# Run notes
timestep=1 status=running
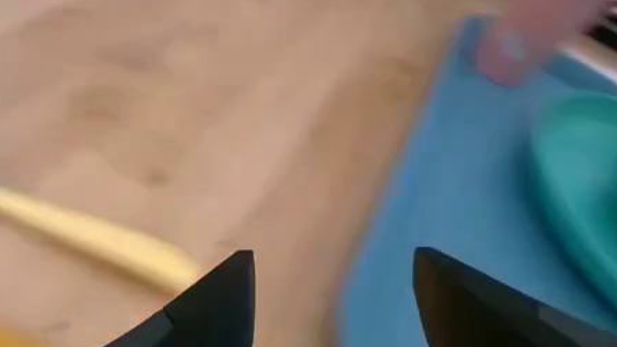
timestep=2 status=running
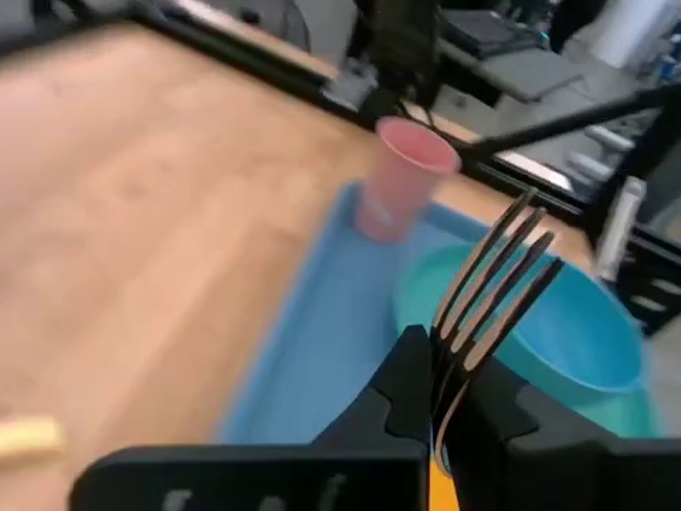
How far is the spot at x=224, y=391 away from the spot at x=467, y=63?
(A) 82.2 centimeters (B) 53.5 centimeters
A
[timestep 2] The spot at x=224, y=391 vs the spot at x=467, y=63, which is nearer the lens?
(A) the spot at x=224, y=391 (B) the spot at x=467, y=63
A
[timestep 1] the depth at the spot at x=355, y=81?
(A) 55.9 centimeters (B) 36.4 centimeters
B
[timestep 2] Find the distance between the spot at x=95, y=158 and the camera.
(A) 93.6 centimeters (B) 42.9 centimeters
B
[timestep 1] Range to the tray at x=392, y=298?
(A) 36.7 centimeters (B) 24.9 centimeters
B
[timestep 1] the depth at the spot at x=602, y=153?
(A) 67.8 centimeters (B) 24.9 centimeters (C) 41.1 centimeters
C
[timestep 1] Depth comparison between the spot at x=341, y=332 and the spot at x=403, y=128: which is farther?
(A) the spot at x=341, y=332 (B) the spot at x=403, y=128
B
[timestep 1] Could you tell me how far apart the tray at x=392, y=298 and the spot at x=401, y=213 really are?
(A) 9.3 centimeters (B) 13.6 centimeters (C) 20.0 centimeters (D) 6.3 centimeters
D
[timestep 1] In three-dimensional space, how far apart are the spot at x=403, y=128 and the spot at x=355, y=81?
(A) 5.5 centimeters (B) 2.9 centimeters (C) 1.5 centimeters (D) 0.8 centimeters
A
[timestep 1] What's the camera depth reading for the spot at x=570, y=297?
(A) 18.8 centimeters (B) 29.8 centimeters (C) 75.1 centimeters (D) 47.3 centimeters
B
